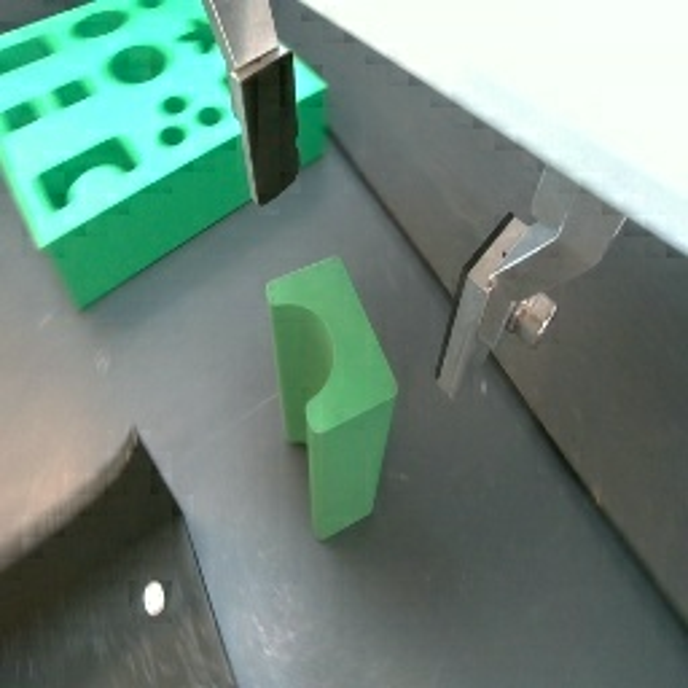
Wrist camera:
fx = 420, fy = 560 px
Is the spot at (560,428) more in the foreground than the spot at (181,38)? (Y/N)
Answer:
Y
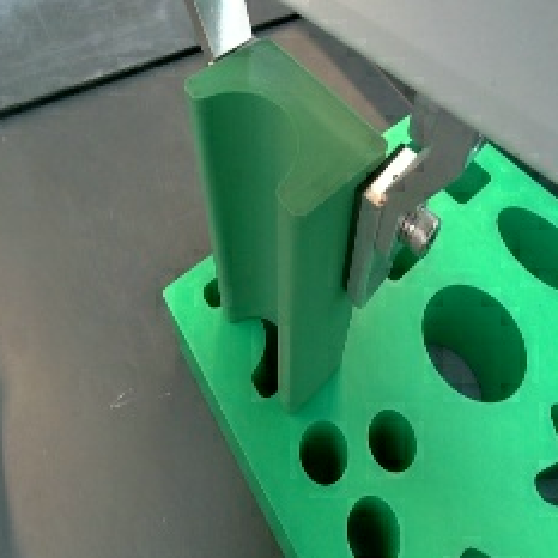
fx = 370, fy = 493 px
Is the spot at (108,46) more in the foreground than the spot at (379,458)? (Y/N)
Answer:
N
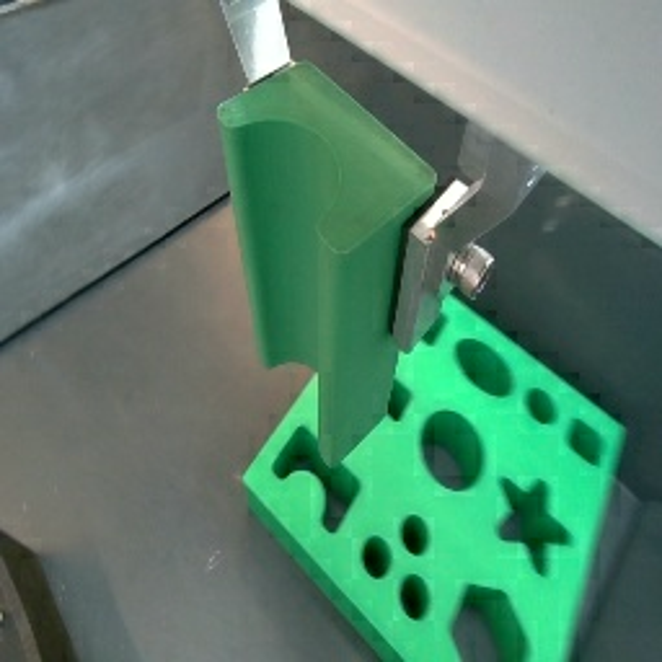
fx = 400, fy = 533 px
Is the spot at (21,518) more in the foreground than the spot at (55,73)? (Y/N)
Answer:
Y
